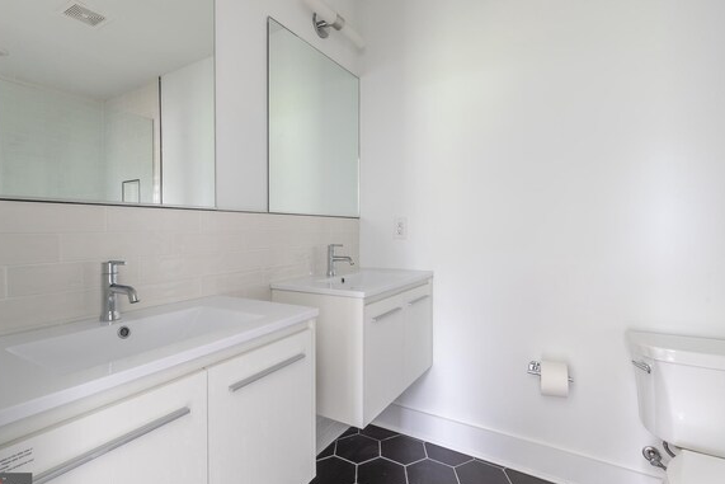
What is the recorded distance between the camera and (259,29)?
1.57m

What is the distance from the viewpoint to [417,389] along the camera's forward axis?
6.96 feet

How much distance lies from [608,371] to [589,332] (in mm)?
177

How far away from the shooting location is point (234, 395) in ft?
2.92

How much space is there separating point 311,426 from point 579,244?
1403 millimetres

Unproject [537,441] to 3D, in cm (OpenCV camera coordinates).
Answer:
(84, 96, 181)

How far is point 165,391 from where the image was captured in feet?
2.43

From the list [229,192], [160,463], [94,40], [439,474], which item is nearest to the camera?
[160,463]

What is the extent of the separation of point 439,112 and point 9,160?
181cm

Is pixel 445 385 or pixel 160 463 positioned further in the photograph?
pixel 445 385

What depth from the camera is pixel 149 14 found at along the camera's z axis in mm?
1187

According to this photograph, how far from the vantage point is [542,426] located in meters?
1.81

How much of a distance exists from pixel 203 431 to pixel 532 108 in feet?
6.13

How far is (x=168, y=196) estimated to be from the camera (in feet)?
4.02

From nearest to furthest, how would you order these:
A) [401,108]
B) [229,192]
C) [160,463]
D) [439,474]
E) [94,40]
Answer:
[160,463], [94,40], [229,192], [439,474], [401,108]

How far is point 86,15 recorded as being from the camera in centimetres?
101

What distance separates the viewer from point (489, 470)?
1.83 m

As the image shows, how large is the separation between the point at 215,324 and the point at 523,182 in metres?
1.53

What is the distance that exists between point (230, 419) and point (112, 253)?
619mm

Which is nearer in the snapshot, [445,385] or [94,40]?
[94,40]

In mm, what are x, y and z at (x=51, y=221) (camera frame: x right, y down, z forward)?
(-831, -55, 936)

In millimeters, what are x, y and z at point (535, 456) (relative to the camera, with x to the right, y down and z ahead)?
(825, 1028, 1812)

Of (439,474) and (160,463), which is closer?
(160,463)
